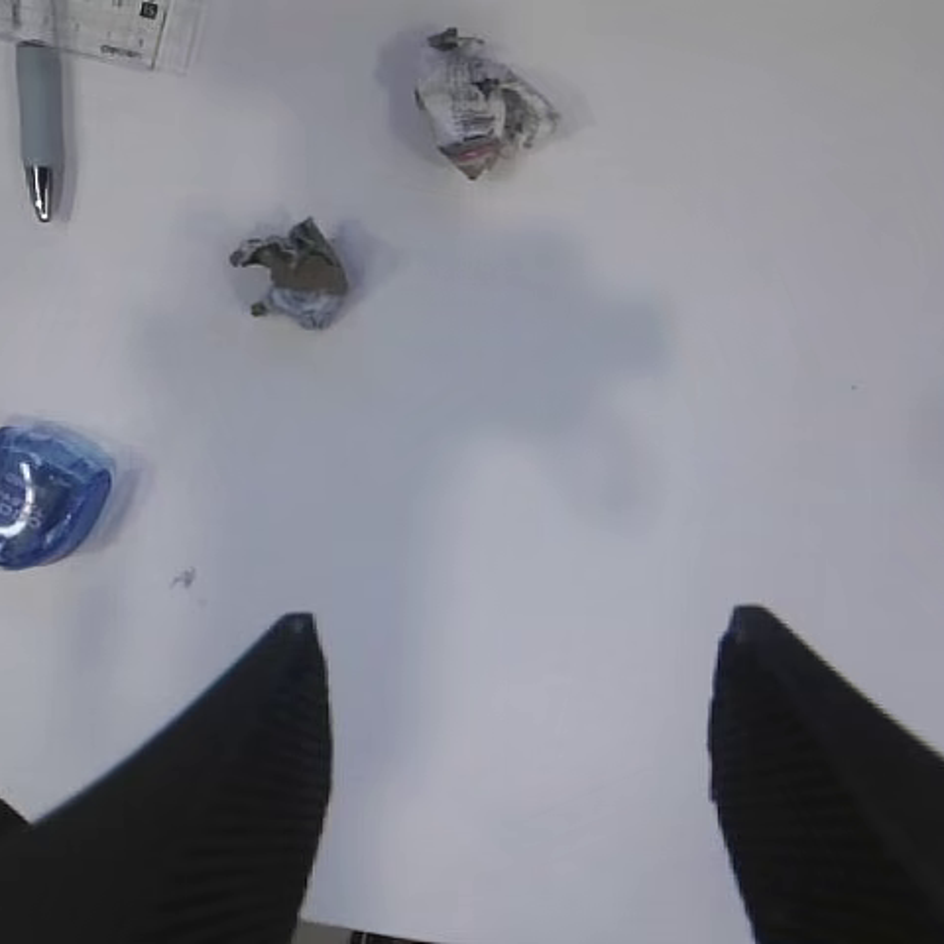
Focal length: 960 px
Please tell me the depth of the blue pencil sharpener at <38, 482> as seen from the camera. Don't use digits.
Twenty-nine centimetres

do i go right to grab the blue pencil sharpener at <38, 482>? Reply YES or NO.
NO

